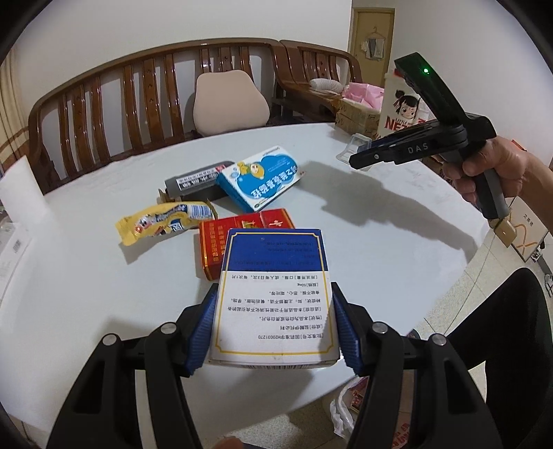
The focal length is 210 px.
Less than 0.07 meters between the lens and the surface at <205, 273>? nope
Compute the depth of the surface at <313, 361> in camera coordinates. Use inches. 3.1 inches
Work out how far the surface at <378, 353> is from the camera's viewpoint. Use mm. 62 millimeters
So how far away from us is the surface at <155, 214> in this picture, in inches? 6.9 inches
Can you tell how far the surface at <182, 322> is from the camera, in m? 0.078 meters
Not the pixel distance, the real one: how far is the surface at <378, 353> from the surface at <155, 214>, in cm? 19.6 centimeters
